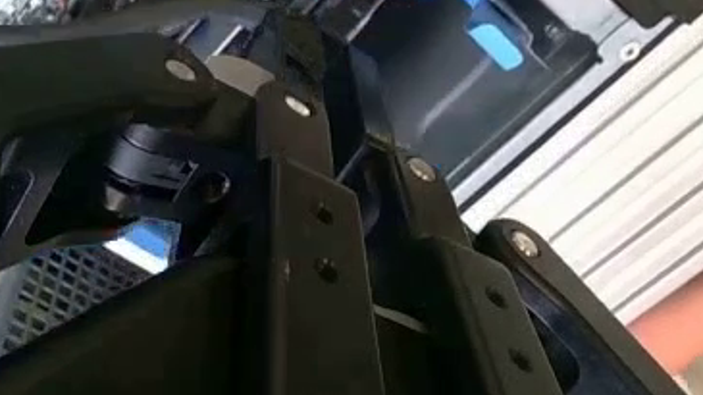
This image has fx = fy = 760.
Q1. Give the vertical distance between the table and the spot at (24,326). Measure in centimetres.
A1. 13.9 cm

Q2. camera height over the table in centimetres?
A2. 32.0 cm

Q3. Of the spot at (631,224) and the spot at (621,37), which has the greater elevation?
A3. The spot at (621,37)

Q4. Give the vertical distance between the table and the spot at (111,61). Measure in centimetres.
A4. 22.5 cm

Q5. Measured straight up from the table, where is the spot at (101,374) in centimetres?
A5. 27.2 cm

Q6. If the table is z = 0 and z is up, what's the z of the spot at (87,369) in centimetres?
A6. 27.2 cm

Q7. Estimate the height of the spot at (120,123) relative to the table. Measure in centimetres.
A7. 23.3 cm

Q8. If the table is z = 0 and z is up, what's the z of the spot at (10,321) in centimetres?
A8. 14.0 cm

